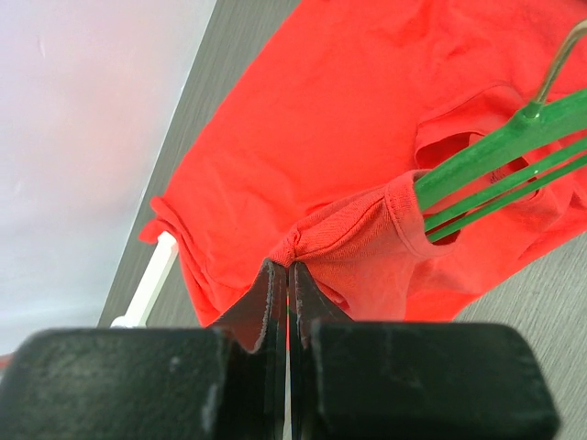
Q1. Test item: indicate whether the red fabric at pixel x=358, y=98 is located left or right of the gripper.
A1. right

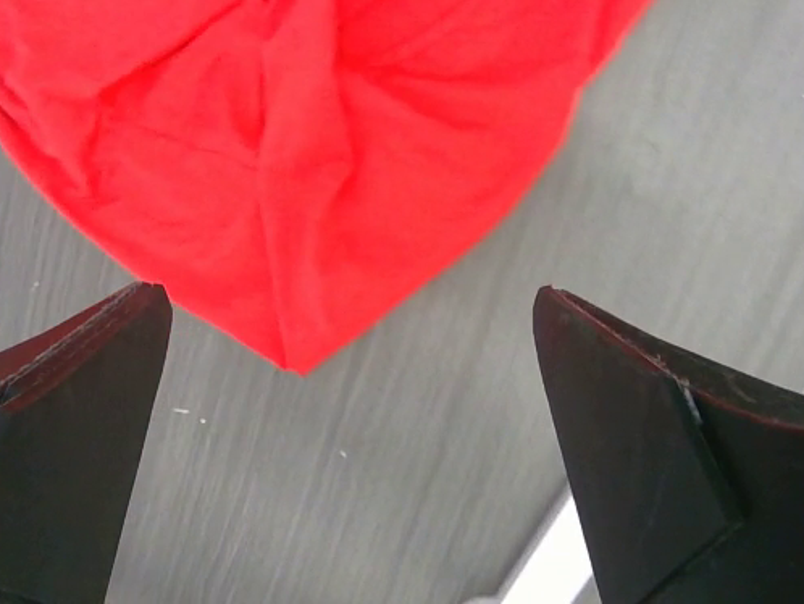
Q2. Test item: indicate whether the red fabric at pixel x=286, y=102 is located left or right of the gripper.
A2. left

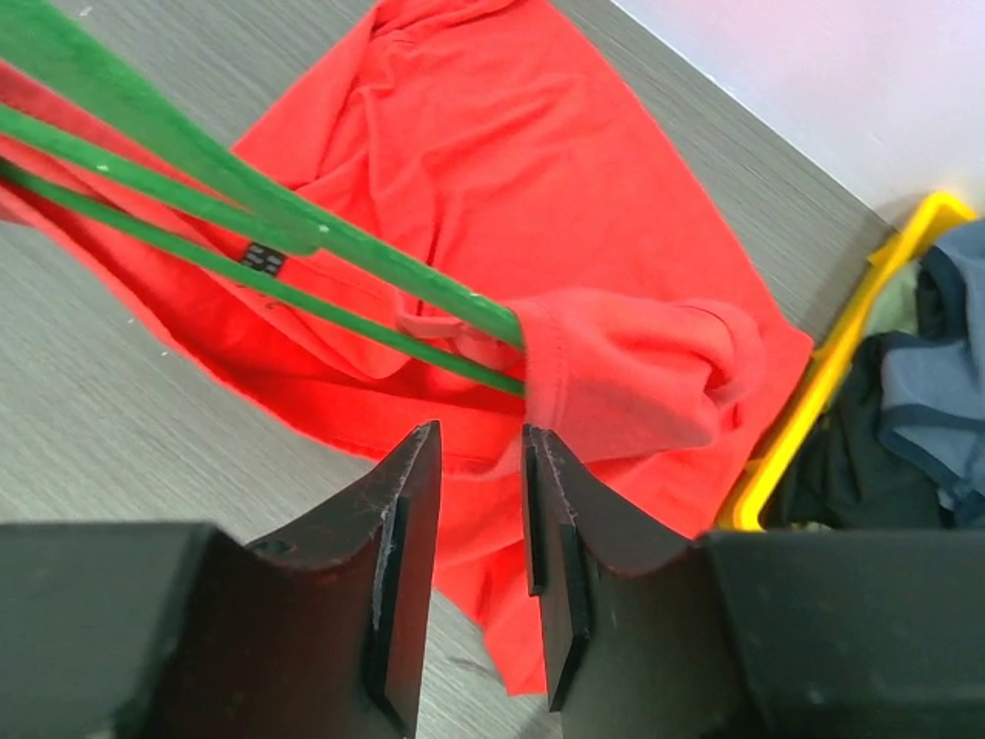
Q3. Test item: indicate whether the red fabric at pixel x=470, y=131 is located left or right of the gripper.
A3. left

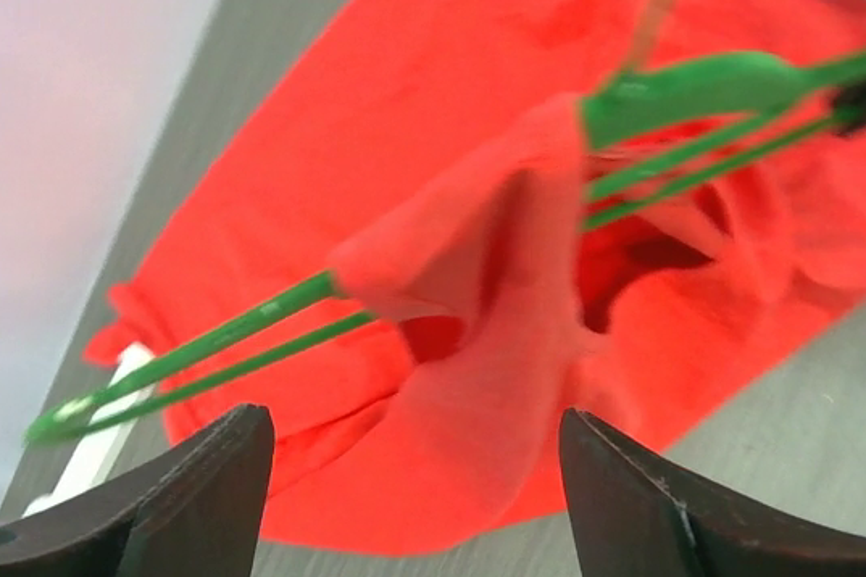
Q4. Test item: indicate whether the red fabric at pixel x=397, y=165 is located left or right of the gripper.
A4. left

